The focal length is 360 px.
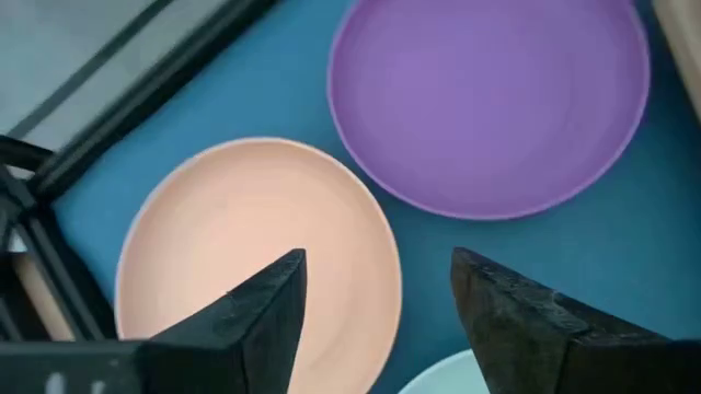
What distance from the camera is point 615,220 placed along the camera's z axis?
215mm

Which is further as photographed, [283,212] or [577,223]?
[283,212]

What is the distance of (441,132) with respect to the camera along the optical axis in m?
0.24

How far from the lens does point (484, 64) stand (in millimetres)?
242

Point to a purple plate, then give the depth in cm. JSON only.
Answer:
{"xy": [493, 100], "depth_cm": 23.7}

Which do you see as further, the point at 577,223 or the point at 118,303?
the point at 118,303

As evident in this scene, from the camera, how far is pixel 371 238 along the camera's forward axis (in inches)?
9.20

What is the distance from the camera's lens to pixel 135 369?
35 mm

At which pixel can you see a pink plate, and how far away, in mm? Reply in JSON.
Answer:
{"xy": [253, 241], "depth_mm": 256}

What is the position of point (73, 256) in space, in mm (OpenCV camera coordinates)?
(-225, 46, 283)

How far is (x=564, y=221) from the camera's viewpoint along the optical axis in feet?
0.72

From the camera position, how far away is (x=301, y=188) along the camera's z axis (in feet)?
0.83

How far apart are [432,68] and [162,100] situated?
8.47 inches

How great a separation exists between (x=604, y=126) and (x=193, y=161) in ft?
0.89

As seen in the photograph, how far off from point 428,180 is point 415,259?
53 millimetres

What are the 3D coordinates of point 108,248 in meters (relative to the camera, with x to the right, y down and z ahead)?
(-0.195, 0.039, 0.281)

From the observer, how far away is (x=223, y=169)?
0.837 feet

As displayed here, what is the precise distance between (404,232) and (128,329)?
0.21m

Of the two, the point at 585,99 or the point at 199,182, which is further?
the point at 199,182
